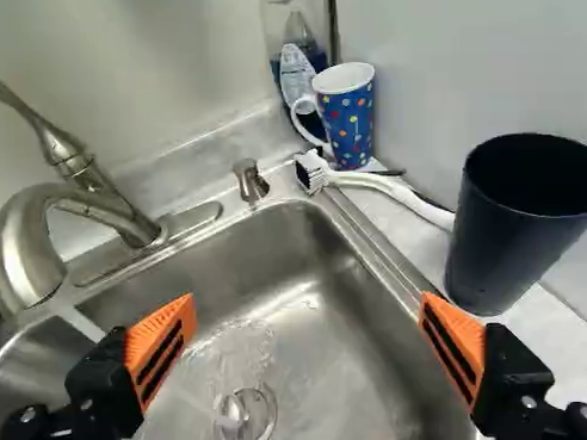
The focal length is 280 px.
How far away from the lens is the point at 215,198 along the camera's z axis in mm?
524

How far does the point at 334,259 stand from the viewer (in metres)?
0.463

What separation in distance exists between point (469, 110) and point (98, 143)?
0.522 metres

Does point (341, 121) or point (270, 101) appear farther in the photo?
point (270, 101)

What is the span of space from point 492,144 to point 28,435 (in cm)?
30.8

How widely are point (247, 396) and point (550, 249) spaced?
48.9 centimetres

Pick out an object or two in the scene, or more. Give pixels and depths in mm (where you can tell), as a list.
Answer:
- dark cup [526,224]: 174 mm
- steel sink [377,403]: 417 mm
- faucet [25,241]: 225 mm
- white-handled brush [389,184]: 408 mm
- clear container [284,20]
- blue spotted mug [353,116]: 411 mm

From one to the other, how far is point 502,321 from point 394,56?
335 mm

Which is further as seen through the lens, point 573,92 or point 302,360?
point 302,360

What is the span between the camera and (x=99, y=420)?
0.097 m

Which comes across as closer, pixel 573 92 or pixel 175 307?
pixel 175 307

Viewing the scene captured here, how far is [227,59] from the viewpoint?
47.4 cm

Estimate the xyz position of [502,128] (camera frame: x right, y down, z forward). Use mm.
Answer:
(201, -88, 267)

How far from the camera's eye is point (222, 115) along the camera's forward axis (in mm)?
522

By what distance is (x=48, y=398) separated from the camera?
1.415 feet

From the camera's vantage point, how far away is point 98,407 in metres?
0.101

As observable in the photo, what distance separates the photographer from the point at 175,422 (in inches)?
18.72

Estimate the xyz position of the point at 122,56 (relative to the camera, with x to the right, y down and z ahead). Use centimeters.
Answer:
(-23.9, -22.8, 41.6)
